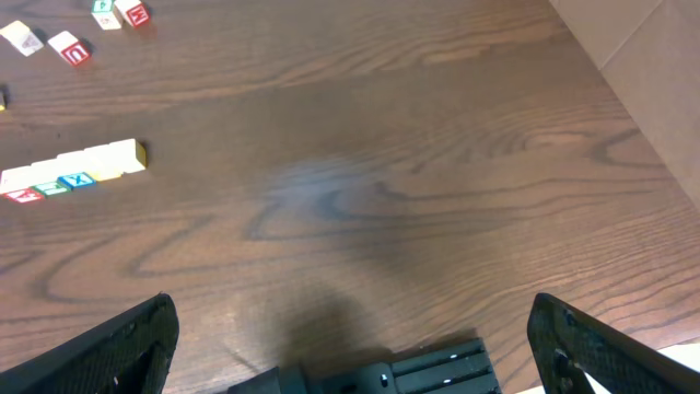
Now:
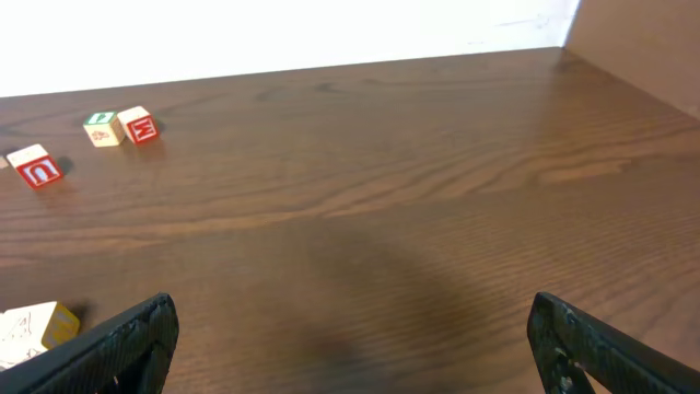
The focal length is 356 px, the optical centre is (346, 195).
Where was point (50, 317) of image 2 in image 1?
[135, 146]
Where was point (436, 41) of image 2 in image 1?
out of view
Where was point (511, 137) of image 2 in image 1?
[415, 25]
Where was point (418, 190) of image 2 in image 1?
[341, 69]
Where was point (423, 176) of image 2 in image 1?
[346, 58]
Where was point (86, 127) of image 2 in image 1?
[94, 14]
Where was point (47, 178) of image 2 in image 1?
[81, 58]
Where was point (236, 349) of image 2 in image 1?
[234, 162]
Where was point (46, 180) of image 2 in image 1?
[80, 59]
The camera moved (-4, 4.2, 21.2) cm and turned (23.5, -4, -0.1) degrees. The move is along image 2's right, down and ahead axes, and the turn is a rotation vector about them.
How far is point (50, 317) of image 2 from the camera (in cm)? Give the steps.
Same point in image 1: (135, 146)
Lens distortion: small
With the camera's turn undone = (135, 146) rotated by (-23.5, 4, 0.1) degrees = (162, 294)
Parallax in x = 162 - 50 = 112 px
Pixels from centre = 162 - 346 = -184 px
Depth = (focal length * move right - pixels from centre * move ahead) / parallax = (356 * (-4) - (-184) * 21.2) / 112 = (-1424 - (-3900.8)) / 112 = 2476.8 / 112 = 22.1 cm
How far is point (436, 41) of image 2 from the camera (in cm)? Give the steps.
Same point in image 1: out of view, so can't triangulate
Depth: about 59.4 cm
